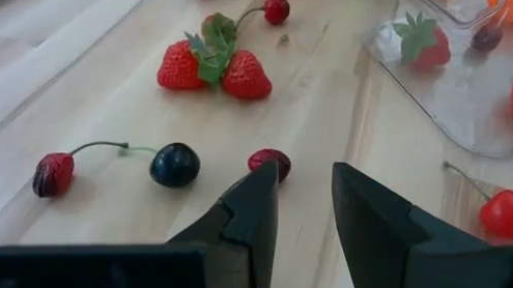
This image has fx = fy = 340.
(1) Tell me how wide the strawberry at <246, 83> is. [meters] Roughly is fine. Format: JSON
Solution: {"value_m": 0.03}
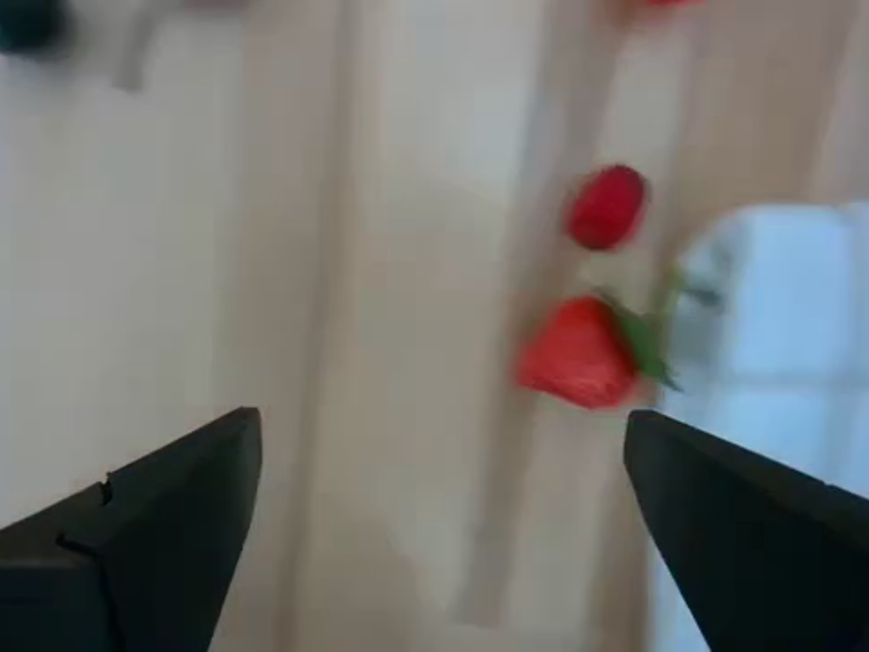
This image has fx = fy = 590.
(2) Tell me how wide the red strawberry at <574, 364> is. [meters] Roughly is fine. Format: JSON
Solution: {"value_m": 0.03}
